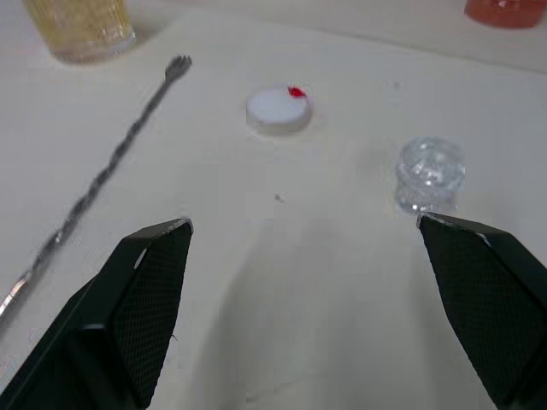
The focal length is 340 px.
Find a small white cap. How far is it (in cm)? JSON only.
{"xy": [278, 110], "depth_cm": 21.2}
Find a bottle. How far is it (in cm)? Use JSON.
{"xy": [498, 13], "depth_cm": 28.5}
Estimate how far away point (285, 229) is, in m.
0.17
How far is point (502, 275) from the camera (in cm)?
6.6
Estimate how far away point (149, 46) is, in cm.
29.0
